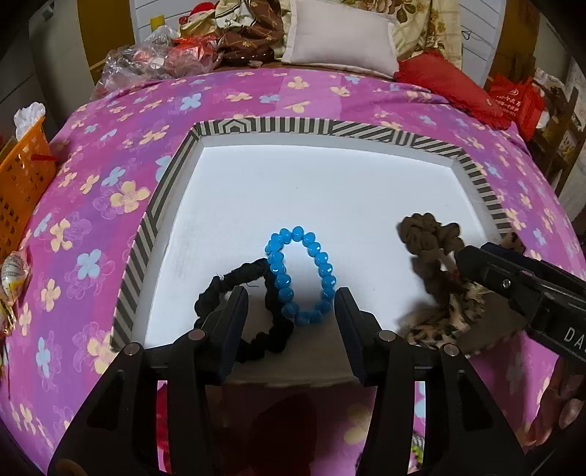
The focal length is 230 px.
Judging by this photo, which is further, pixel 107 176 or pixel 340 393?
pixel 107 176

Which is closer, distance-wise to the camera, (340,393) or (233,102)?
(340,393)

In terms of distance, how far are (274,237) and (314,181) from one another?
0.076 m

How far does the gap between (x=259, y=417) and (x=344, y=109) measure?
355 mm

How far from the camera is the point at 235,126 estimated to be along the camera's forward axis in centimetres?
21.2

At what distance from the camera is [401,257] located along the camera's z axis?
165 mm

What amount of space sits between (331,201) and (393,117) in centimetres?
24.5

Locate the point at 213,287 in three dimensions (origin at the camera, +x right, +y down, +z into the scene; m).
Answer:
(-0.047, 0.029, 0.132)

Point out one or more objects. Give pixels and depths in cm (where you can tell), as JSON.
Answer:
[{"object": "striped tray", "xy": [176, 176], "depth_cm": 17.7}, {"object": "blue bracelet", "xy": [299, 273]}]

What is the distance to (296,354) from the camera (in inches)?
5.00

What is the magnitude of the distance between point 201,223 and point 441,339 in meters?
0.197

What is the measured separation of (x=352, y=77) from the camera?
0.386m

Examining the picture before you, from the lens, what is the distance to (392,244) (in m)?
0.172

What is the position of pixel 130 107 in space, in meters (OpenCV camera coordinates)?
(-0.353, -0.293, 0.342)

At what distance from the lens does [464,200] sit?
208mm

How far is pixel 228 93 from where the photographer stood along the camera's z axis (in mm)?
331

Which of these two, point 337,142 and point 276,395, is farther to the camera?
point 337,142

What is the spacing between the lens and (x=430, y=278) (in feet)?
0.469
